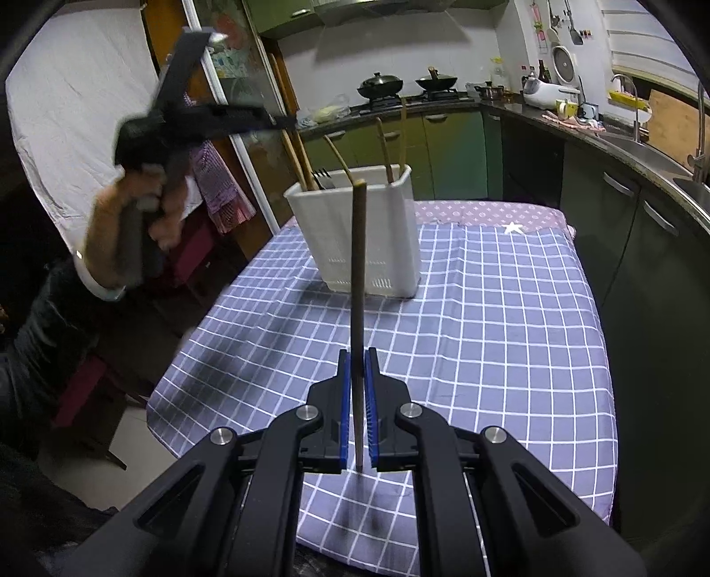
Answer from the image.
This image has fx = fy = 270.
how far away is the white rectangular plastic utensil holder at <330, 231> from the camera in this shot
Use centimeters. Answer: That's 31.6 cm.
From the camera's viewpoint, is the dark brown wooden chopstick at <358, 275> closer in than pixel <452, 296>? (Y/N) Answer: Y
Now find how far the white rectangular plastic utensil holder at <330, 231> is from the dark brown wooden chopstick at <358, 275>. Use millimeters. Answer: They're about 229 mm apart.
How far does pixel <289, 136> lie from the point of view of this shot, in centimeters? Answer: It's roughly 29.7 cm from the lens.
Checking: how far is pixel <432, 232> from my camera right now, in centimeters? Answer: Somewhere near 44.5 cm.
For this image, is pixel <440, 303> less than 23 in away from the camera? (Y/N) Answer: Y
